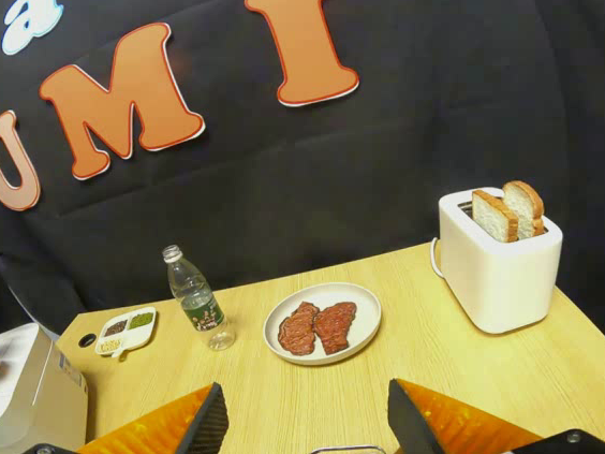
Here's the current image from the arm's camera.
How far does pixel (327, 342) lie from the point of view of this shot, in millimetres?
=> approximately 494 mm
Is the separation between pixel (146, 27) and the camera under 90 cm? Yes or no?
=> yes
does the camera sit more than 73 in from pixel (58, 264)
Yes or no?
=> no
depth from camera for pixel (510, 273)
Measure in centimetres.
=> approximately 35.0 cm
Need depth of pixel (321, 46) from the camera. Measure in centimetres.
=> approximately 54.0 cm
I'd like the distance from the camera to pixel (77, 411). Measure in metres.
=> approximately 0.381 m
